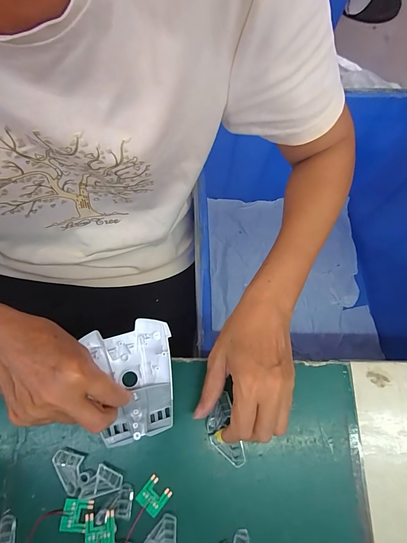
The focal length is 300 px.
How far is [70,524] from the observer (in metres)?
0.267

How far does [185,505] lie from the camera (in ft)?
0.915

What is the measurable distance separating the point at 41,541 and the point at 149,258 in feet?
1.067

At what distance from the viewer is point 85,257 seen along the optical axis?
41.1 centimetres

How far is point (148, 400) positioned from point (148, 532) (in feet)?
0.360

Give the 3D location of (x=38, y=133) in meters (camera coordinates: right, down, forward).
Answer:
(-0.125, -0.104, 0.224)

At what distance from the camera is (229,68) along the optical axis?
242 mm

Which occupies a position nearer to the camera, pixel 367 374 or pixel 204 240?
pixel 367 374

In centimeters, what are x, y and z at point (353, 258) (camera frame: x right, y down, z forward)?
(40.4, -3.5, 80.1)

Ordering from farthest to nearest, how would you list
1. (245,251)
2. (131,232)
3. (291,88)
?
(245,251) > (131,232) > (291,88)

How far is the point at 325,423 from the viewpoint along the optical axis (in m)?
0.309

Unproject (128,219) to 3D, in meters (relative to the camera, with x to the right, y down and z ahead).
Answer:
(-0.098, -0.068, 0.390)

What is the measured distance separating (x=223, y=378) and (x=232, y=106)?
0.260 metres

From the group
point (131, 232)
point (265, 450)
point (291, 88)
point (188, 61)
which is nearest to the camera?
point (188, 61)

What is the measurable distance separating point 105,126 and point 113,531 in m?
0.348

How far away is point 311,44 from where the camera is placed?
23.4 centimetres

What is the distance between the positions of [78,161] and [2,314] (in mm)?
147

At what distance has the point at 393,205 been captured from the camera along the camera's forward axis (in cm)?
67.8

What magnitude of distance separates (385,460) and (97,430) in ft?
0.933

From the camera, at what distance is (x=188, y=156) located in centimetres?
32.3

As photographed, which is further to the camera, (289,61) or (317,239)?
(317,239)

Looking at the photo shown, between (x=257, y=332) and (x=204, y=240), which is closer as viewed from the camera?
(x=257, y=332)

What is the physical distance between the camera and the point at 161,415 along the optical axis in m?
0.300
